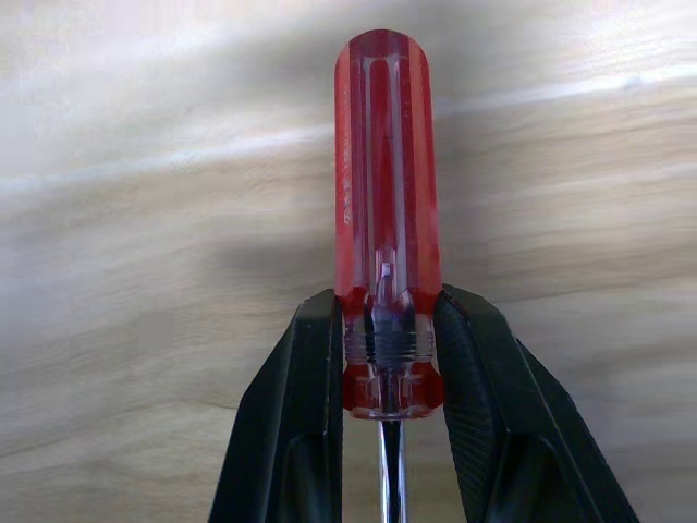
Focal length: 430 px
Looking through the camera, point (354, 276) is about 91 millimetres away.
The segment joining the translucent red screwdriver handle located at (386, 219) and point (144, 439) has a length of 85 millimetres.
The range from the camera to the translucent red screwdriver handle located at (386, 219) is 89 millimetres.
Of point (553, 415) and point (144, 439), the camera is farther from point (144, 439).
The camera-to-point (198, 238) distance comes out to 121 millimetres.
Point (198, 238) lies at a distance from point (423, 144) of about 67 millimetres.
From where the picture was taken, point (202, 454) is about 110 millimetres away.
